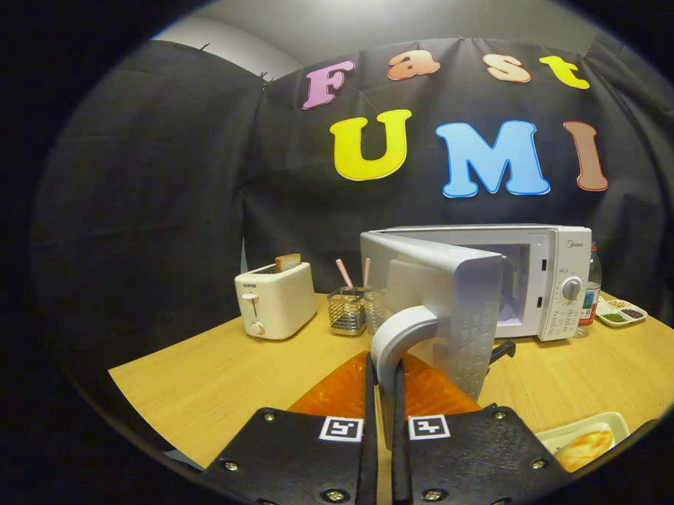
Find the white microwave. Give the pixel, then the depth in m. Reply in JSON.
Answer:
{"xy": [560, 279], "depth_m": 0.258}

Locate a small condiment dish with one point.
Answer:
(620, 314)

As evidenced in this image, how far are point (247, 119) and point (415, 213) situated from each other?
949mm

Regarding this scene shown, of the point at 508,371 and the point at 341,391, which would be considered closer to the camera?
the point at 341,391

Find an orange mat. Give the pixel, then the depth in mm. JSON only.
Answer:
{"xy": [341, 392], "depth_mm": 92}

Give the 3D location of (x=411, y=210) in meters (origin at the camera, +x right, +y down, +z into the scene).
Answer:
(0.229, -0.154, 0.724)

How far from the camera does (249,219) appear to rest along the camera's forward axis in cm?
100.1

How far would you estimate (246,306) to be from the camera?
47.1 cm

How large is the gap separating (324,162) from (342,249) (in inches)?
14.89

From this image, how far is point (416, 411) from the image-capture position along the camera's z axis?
0.072 metres

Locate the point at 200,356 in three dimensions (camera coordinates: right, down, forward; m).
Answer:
(-0.292, 0.233, 0.397)

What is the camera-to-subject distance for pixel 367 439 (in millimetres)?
58

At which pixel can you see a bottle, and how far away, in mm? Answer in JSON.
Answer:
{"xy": [592, 289], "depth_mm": 244}

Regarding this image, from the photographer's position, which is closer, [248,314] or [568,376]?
[568,376]

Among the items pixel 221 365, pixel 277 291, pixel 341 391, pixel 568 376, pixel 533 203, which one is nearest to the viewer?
pixel 341 391

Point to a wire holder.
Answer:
(346, 311)

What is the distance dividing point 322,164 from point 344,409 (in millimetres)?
892

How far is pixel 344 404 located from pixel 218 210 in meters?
0.981

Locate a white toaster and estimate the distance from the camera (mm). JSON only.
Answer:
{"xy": [275, 302], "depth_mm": 468}

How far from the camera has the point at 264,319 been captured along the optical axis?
0.468 metres

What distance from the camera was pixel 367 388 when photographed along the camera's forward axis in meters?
0.094

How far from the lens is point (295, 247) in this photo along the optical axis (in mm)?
934

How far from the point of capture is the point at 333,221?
853mm
